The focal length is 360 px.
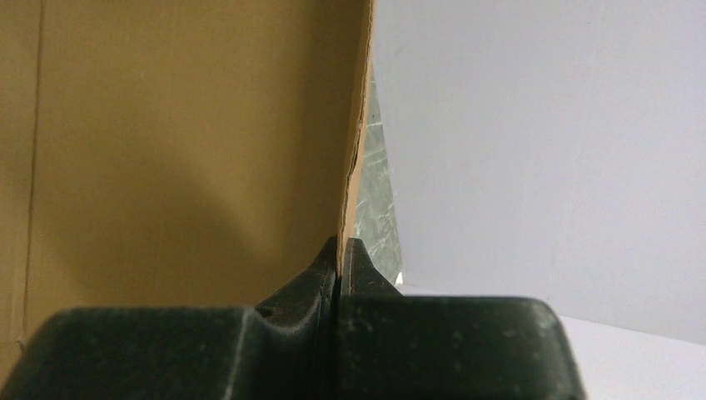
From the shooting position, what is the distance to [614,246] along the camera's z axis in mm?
564

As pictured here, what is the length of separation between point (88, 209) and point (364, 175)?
0.410 meters

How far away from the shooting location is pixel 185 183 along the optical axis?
0.564ft

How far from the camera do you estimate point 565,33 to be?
44.1 centimetres

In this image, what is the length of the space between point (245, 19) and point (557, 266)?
0.640m

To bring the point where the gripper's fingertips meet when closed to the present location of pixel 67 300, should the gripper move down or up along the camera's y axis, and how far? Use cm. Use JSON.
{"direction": "down", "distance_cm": 3.5}

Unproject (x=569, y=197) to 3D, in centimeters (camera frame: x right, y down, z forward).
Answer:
(32.3, -0.2, 55.1)

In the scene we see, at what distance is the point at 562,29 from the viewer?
0.440 m

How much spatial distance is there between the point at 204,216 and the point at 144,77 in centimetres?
7.3

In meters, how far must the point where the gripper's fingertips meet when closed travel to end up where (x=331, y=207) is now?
0.023

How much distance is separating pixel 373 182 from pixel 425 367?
56.8 centimetres

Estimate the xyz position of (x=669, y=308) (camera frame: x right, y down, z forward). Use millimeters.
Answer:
(505, 179, 582)

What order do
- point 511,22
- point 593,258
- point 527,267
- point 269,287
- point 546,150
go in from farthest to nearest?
point 527,267, point 593,258, point 546,150, point 511,22, point 269,287

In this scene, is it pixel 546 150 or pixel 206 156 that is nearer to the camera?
pixel 206 156

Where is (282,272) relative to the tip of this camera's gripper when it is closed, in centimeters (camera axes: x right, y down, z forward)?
(-3.0, 1.5, 1.8)

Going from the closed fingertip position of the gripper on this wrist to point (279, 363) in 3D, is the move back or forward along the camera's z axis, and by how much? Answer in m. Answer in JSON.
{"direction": "back", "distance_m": 0.104}

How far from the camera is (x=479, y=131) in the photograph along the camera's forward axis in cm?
55.3

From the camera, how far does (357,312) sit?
33mm

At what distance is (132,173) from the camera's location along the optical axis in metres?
0.176

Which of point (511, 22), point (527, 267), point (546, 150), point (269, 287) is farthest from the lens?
point (527, 267)

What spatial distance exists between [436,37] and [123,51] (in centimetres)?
42.6

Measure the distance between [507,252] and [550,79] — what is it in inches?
12.21

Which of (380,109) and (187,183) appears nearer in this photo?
(187,183)

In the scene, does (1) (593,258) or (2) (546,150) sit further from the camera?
(1) (593,258)

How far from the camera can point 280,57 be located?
0.166m

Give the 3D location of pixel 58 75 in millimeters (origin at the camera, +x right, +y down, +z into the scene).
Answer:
(-154, -63, 183)

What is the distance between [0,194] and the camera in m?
0.181
